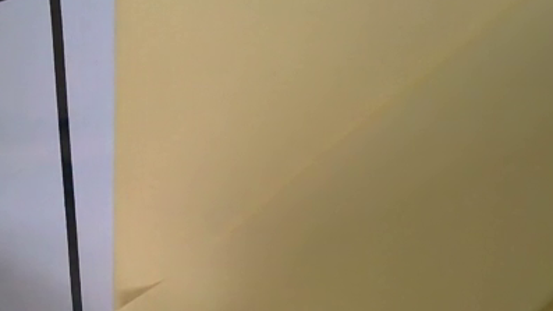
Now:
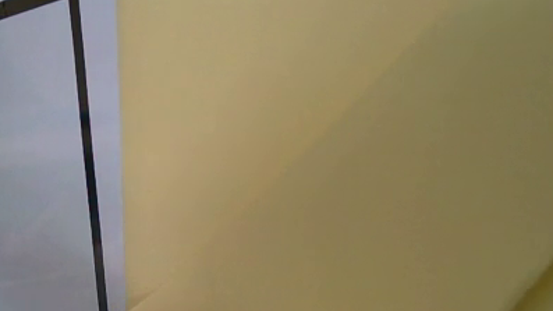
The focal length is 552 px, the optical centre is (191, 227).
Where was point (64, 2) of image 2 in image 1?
out of view
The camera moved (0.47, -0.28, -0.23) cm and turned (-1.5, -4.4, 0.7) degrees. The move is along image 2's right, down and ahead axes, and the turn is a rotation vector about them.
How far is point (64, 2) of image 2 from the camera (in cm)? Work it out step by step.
Same point in image 1: out of view, so can't triangulate
Estimated depth ~ 10.9 cm
